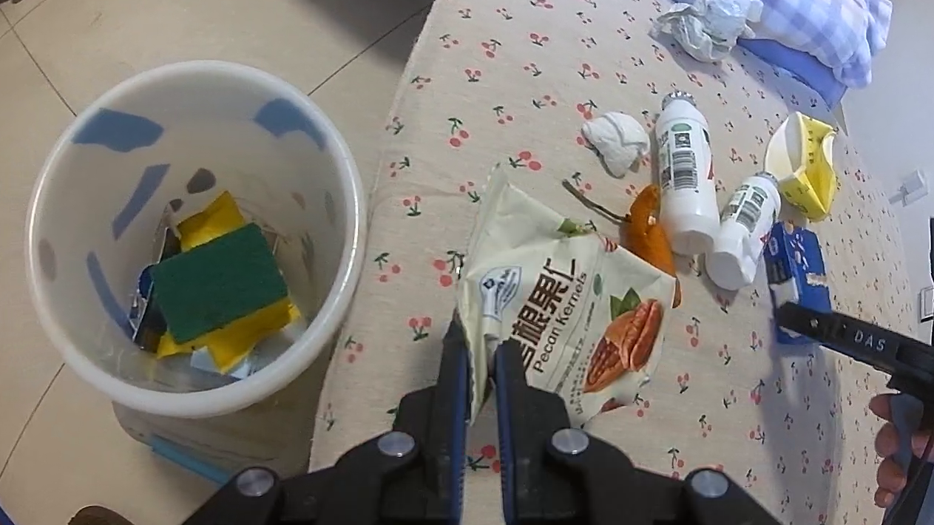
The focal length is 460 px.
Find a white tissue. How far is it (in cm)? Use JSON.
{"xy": [616, 140], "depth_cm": 25.6}
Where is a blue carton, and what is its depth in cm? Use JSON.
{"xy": [799, 268], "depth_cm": 27.4}
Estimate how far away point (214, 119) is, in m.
0.240
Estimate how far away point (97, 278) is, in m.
0.213
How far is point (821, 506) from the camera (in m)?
0.242
